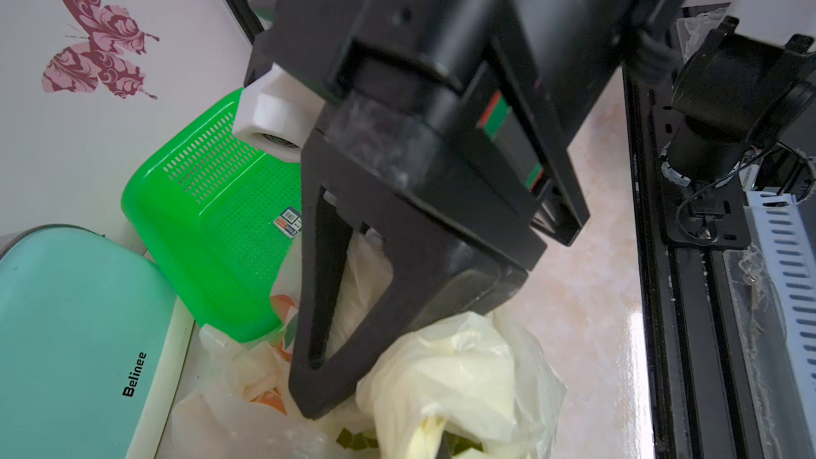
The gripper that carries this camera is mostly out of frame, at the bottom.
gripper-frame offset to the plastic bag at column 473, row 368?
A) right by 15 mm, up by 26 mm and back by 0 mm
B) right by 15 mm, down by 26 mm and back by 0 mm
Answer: A
